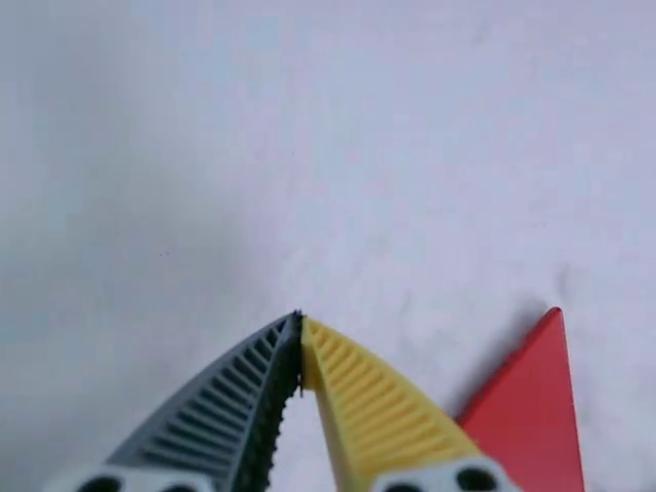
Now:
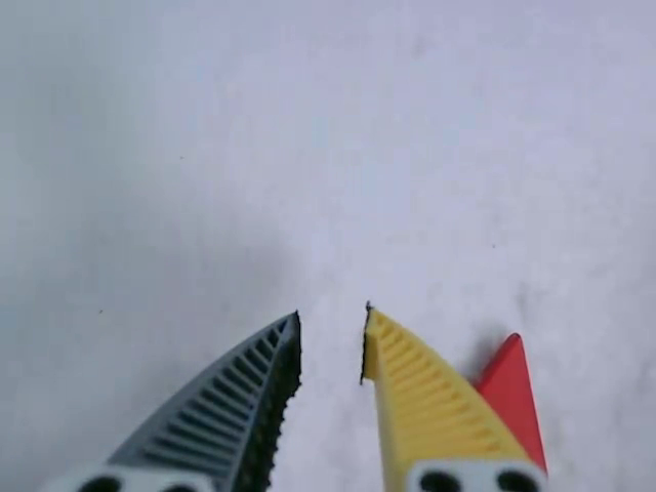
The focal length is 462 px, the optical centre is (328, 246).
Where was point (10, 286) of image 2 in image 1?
[77, 222]
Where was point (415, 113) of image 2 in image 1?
[473, 89]
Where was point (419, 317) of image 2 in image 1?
[463, 284]
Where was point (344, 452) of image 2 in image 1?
hidden
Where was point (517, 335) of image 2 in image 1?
[557, 309]
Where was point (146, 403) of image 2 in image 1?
[199, 341]
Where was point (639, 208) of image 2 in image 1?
out of view
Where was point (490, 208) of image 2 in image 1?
[540, 186]
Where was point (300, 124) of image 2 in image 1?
[361, 91]
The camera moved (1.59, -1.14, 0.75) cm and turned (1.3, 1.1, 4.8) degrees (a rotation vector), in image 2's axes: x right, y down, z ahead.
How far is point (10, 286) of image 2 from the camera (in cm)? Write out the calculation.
Match in image 1: (77, 222)
Lens distortion: small
Without the rotation = (77, 222) rotated by (-1.3, -1.1, -4.8) degrees = (65, 254)
Shift in x = 65 - 10 = 55 px
Pixels from centre = 65 - 328 = -263 px
Depth = (focal length × move right - pixels from centre × move ahead) / shift = (462 × 1.59 - (-263) × 0.75) / 55 = (734.58 - (-197.25)) / 55 = 931.83 / 55 = 16.9 cm
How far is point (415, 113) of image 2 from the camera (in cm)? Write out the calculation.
Match in image 1: (473, 89)
Lens distortion: small
Without the rotation = (473, 89) rotated by (-1.3, -1.1, -4.8) degrees = (449, 90)
Shift in x = 449 - 415 = 34 px
Pixels from centre = 449 - 328 = 121 px
Depth = (focal length × move right - pixels from centre × move ahead) / shift = (462 × 1.59 - 121 × 0.75) / 34 = (734.58 - 90.75) / 34 = 643.83 / 34 = 18.9 cm
